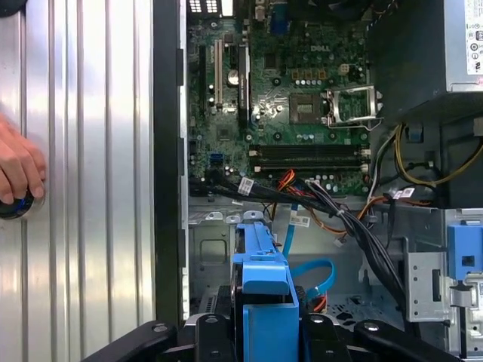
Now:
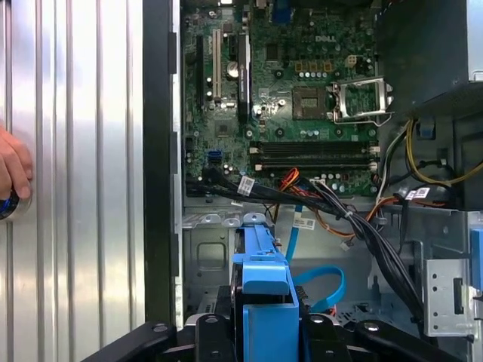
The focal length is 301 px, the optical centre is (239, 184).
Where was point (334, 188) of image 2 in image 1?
[328, 188]
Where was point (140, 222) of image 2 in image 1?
[147, 220]
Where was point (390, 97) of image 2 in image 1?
[380, 104]
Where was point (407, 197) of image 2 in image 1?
[394, 196]
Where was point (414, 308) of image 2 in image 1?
[399, 298]
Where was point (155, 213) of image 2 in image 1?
[164, 211]
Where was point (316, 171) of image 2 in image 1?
[311, 172]
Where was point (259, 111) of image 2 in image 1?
[258, 116]
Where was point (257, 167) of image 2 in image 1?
[256, 169]
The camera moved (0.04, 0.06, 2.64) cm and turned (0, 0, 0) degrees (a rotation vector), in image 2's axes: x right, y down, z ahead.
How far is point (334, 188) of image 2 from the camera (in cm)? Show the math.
Same point in image 1: (328, 188)
Lens distortion: small
Corrected for the turn = (328, 188) rotated by (0, 0, 0) degrees = (328, 188)
Shift in x = 328 - 334 = -6 px, too small to triangulate
Depth ≈ 37.2 cm
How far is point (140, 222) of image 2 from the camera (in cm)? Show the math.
Same point in image 1: (147, 220)
Lens distortion: small
Corrected for the turn = (147, 220) rotated by (0, 0, 0) degrees = (147, 220)
Shift in x = 147 - 140 = 7 px, too small to triangulate
Depth ≈ 39.4 cm
